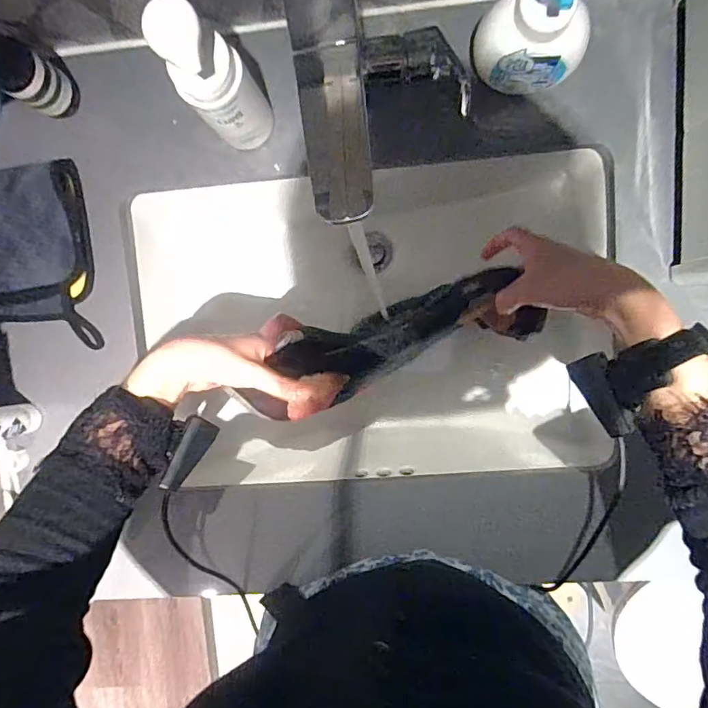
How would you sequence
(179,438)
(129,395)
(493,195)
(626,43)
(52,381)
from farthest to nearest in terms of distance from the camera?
(493,195) → (52,381) → (626,43) → (179,438) → (129,395)

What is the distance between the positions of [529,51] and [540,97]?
83mm

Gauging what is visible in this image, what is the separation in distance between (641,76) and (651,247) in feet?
0.54

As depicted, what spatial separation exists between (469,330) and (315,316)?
0.21 m

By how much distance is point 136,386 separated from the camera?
1.359ft

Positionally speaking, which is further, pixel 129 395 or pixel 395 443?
pixel 395 443

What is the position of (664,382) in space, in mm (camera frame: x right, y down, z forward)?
(214, 20, 332)

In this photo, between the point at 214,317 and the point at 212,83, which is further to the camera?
the point at 214,317

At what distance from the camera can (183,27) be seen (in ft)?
1.16

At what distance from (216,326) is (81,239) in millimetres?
181

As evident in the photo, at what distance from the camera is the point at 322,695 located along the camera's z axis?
0.24 metres

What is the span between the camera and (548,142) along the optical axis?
51.0cm

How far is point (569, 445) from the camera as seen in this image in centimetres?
59.7

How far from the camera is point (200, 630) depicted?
1.48 m

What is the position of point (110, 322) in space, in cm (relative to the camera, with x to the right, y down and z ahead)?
(-26.4, -3.2, 55.1)

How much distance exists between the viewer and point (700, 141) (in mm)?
432

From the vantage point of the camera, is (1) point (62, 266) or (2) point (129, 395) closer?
(2) point (129, 395)

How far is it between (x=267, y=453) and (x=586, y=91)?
0.54 metres

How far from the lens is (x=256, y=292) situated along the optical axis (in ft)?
2.19

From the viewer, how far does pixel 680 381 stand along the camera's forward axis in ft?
1.06

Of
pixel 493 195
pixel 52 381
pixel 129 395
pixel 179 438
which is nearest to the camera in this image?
pixel 129 395

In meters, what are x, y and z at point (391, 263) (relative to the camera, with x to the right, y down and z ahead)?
(0.052, -0.124, 0.691)

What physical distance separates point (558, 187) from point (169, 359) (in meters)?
0.47
